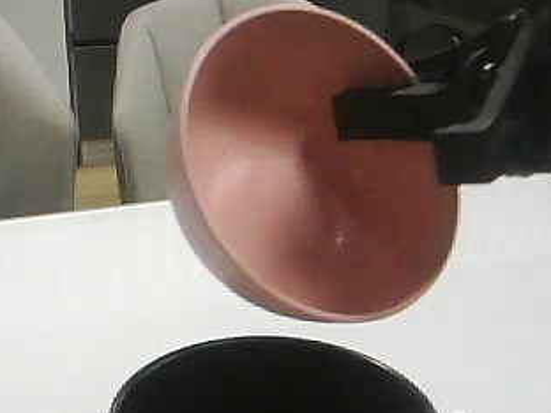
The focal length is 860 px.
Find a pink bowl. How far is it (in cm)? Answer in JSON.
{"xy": [325, 228], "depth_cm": 39.7}
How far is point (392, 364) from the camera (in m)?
0.67
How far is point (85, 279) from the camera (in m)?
0.81
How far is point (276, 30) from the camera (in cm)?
35.8
